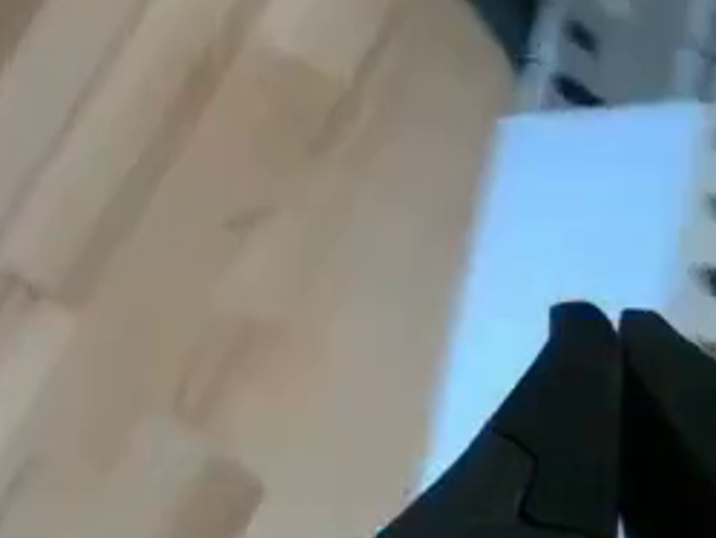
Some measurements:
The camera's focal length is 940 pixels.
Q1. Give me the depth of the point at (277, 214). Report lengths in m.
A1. I'd say 0.280 metres.

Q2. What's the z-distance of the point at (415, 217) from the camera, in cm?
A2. Around 25.8 centimetres.

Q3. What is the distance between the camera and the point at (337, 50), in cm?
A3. 28.3 centimetres.

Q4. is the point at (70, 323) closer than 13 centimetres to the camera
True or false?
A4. False.

